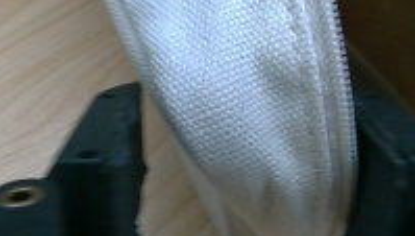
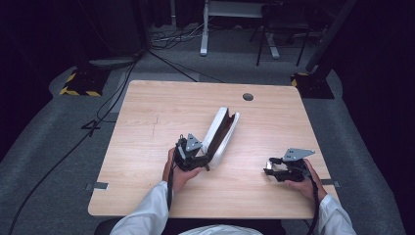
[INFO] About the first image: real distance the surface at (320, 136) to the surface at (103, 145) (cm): 4
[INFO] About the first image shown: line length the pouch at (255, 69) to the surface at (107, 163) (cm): 3
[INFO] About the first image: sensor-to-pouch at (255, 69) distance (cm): 8
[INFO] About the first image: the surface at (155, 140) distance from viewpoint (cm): 18
